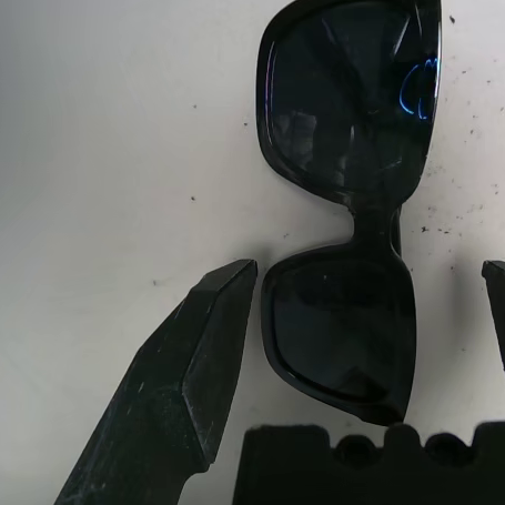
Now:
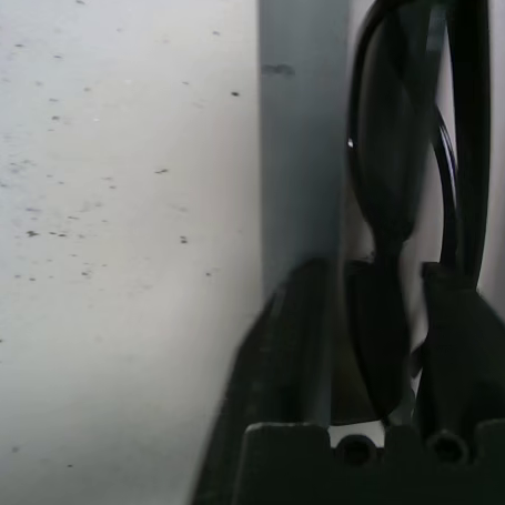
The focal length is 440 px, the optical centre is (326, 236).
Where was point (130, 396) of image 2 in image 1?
[463, 385]
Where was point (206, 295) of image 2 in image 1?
out of view
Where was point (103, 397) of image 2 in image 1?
[443, 383]
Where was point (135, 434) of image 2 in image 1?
[455, 421]
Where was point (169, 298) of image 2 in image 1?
out of view
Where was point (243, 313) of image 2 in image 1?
out of view
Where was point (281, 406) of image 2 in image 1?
on the gripper
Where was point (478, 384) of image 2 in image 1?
on the gripper
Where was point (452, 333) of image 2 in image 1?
on the gripper
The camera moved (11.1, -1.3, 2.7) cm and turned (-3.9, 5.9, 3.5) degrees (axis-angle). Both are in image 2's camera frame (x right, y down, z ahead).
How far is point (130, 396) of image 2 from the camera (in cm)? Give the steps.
Same point in image 1: (463, 385)
Lens distortion: small
Corrected for the turn = (463, 385) rotated by (3.9, -5.9, -3.5) degrees = (420, 342)
Parallax in x = 420 - 130 = 290 px
Pixels from centre = 420 - 326 = 94 px
Depth = (focal length × move right - pixels from centre × move ahead) / parallax = (440 × 11.1 - 94 × 2.7) / 290 = (4884 - 253.8) / 290 = 4630.2 / 290 = 16.0 cm
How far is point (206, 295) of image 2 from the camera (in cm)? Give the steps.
Same point in image 1: out of view, so can't triangulate
Depth by eye ≈ 14.9 cm
